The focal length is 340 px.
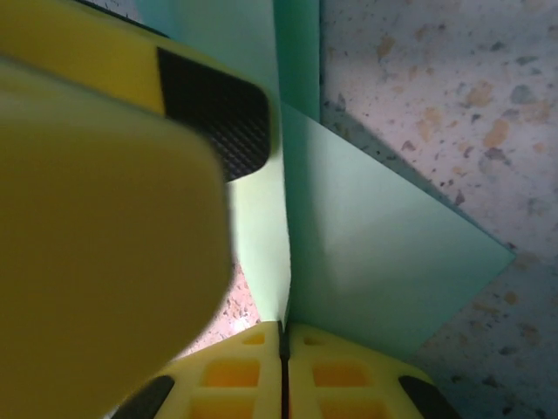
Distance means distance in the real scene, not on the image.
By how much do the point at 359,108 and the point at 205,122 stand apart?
1.26 inches

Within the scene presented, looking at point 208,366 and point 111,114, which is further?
point 208,366

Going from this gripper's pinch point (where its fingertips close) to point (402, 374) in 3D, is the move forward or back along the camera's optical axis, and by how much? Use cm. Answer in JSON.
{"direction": "back", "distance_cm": 3.1}

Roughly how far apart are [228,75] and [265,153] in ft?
0.05

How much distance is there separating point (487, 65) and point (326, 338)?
0.06 meters

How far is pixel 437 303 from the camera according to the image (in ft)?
0.22

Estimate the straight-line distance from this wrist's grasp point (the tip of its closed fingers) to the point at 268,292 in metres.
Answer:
0.01

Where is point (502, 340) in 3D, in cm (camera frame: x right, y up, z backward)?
(3.9, -2.3, -6.0)

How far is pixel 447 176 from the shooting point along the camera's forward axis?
6.2 centimetres

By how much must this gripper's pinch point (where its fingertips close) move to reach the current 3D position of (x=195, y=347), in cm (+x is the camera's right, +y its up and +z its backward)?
(-3.5, -1.9, -4.2)

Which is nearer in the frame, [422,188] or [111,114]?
[111,114]

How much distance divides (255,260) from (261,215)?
0.048 ft

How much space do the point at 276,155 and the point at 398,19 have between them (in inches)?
1.44

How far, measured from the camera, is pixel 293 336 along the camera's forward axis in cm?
7.9

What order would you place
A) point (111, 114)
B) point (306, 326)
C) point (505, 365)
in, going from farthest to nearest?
point (306, 326), point (505, 365), point (111, 114)

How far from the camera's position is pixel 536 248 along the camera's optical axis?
54 millimetres

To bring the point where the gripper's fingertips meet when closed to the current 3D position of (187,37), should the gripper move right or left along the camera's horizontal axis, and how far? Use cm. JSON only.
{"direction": "left", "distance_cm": 2.9}

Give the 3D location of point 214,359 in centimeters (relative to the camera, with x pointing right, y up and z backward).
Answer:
(-1.3, -3.0, -6.9)

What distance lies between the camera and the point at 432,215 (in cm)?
6.4

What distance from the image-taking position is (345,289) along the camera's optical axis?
7.8cm

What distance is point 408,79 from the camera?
0.209 ft

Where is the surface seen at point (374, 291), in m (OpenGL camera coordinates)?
(0.020, -0.017, -0.074)

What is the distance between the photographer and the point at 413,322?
2.77 inches

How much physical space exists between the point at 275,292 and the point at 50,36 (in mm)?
72

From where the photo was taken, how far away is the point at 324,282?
0.08 metres

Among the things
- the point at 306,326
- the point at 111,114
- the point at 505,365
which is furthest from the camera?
the point at 306,326
